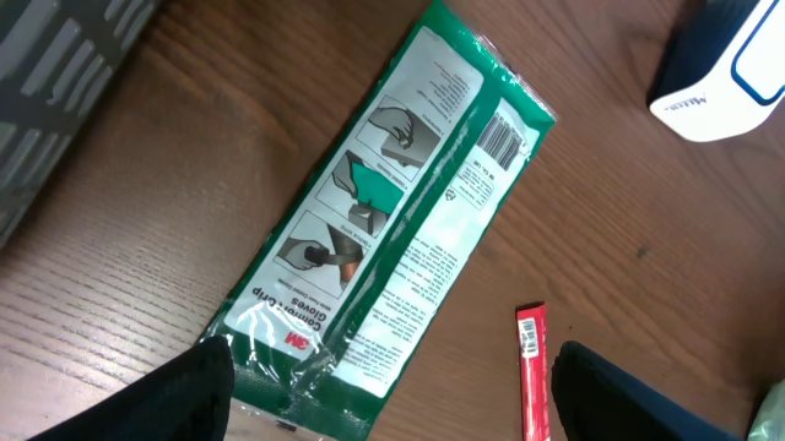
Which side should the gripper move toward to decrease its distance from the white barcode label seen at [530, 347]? Right
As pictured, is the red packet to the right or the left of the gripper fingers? Right
